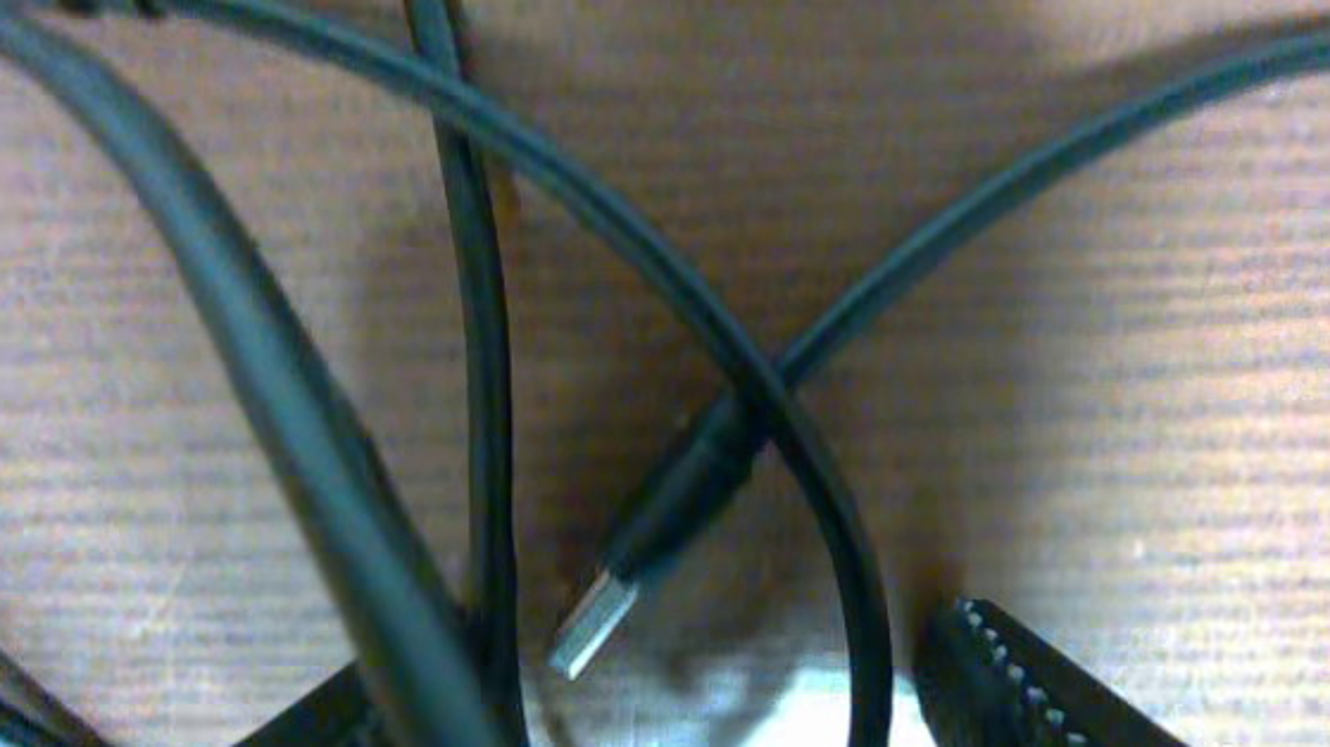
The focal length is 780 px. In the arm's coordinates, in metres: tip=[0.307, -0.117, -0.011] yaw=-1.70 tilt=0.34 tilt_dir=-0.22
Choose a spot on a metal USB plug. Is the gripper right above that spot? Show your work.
Metal USB plug: pixel (603, 622)
Where the gripper would land: (706, 633)
Gap right in the picture ≈ -0.013 m
Gap up in the picture ≈ 0.002 m
Picture right, in the arm's axes = (cos(yaw), sin(yaw)) = (cos(-1.70), sin(-1.70)) = (-0.129, -0.992)
Picture up, in the arm's axes = (-sin(yaw), cos(yaw)) = (0.992, -0.129)
Move = gap right × picture right + gap up × picture up = -0.013 × (-0.129, -0.992) + 0.002 × (0.992, -0.129) = (0.004, 0.013) m
New position = tip + move = (0.307, -0.117) + (0.004, 0.013) = (0.311, -0.104) m
Distance to move = √(0.004² + 0.013²) = 0.014 m
Lined up (within 0.02 m)? 0.014 < 0.02, so yes
